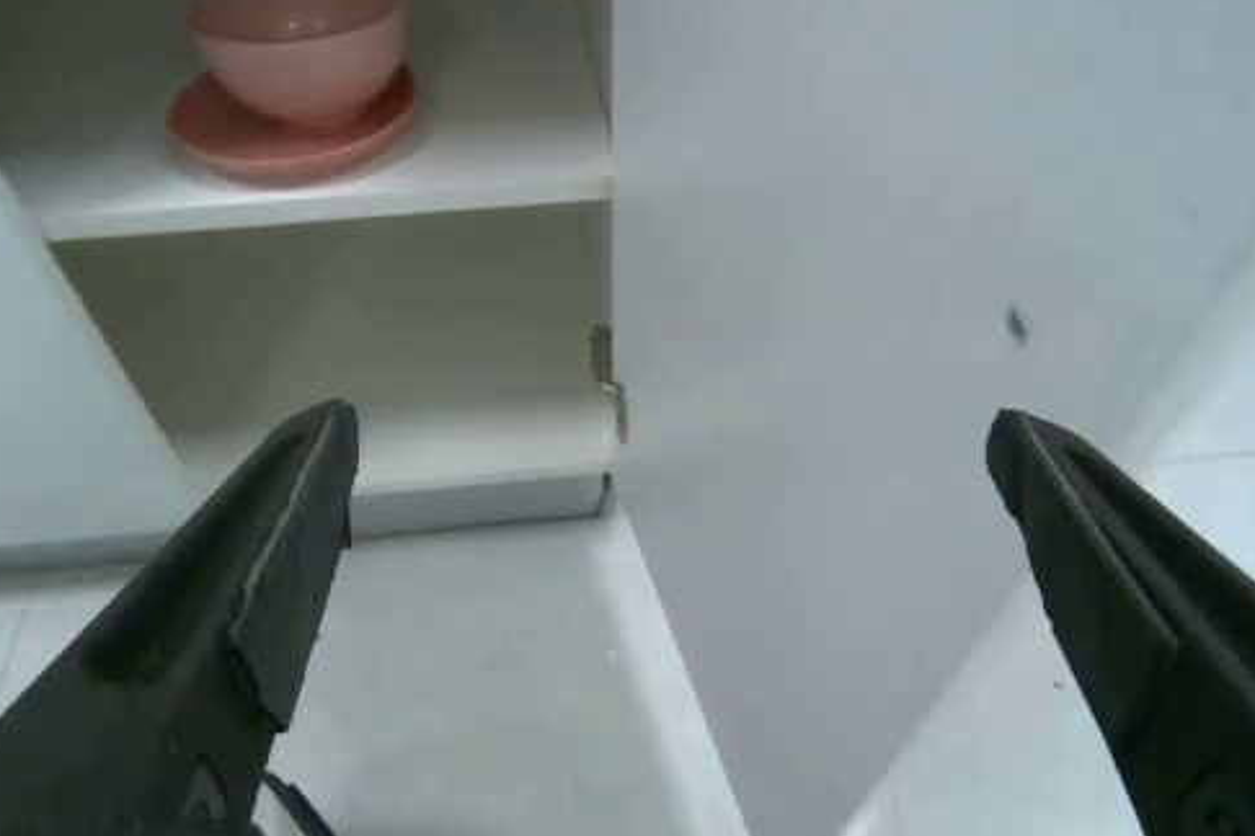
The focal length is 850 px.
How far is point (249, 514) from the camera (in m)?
0.097
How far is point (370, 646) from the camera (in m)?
0.795
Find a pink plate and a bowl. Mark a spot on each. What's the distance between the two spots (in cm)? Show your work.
Pink plate: pixel (254, 148), depth ≈ 55.8 cm
Bowl: pixel (306, 81), depth ≈ 54.7 cm
Offset across the image ≈ 5.5 cm
Depth offset = 55.8 - 54.7 = 1.1 cm
Total distance = √(offset across the image² + depth offset²) = √(5.5² + 1.1²) = 5.6 cm
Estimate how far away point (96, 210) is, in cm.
54.2
